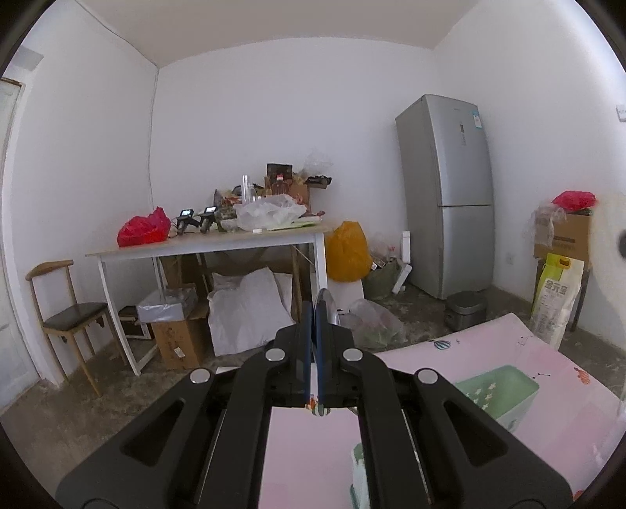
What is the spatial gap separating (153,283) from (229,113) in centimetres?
169.0

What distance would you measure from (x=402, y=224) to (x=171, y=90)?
2805mm

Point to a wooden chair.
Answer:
(64, 313)

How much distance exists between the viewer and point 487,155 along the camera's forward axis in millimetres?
1493

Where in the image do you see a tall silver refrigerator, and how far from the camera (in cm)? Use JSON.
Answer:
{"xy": [450, 196], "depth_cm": 151.2}

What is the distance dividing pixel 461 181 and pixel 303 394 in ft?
6.208

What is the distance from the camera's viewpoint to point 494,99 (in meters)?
1.292

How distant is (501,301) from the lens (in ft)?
4.753

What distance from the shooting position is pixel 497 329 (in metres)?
0.440

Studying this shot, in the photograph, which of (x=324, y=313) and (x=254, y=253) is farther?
(x=254, y=253)

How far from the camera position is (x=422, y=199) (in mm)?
1786

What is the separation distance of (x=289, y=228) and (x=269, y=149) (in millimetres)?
1380

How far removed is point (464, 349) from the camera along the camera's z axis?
410 millimetres

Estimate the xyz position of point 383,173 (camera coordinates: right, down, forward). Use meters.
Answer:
(0.621, -0.688, 2.042)

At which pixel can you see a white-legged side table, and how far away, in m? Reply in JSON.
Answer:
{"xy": [211, 247], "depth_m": 0.839}

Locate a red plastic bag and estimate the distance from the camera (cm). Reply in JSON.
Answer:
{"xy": [143, 231], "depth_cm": 91.4}

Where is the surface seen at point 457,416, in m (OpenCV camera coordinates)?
(0.040, 0.047, 0.046)

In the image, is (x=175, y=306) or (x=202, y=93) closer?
(x=175, y=306)

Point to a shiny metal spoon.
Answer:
[330,305]

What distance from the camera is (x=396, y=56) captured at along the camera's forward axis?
1881 millimetres

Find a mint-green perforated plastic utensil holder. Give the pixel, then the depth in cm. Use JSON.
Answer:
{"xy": [497, 392], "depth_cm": 26.3}

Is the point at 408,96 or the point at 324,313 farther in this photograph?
the point at 408,96

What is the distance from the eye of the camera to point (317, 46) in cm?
185.0
